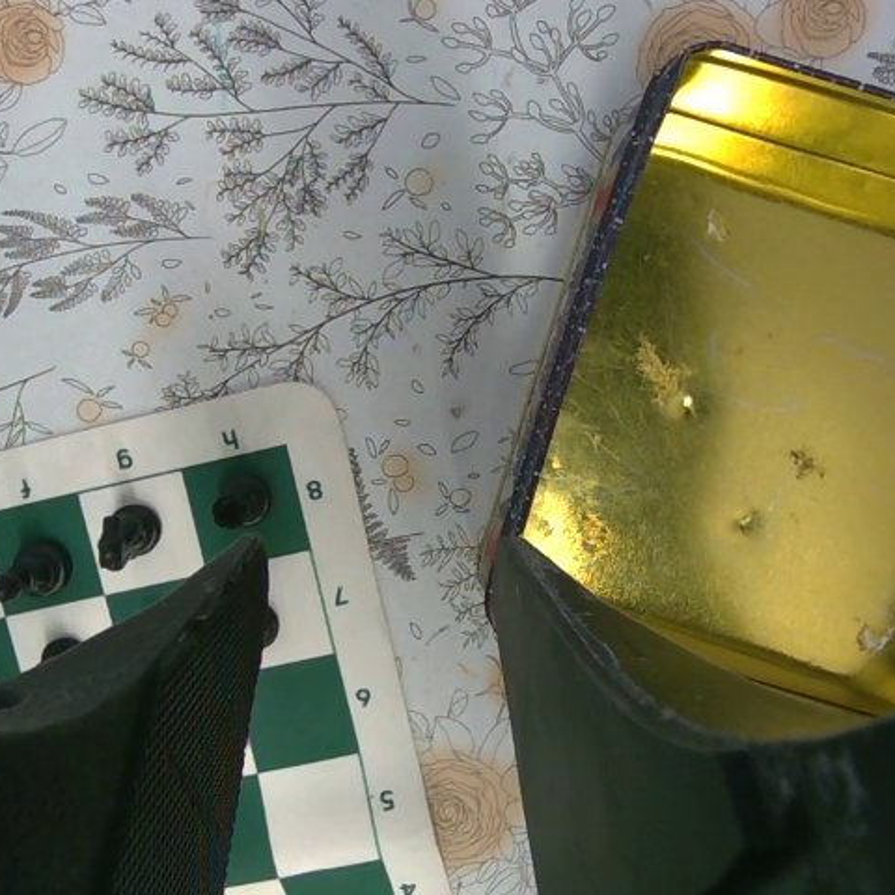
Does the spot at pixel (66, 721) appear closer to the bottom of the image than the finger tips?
Yes.
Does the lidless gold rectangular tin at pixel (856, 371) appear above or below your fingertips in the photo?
In the photo, the lidless gold rectangular tin at pixel (856, 371) is above the fingertips.
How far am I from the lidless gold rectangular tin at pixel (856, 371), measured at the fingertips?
I estimate 195 mm.
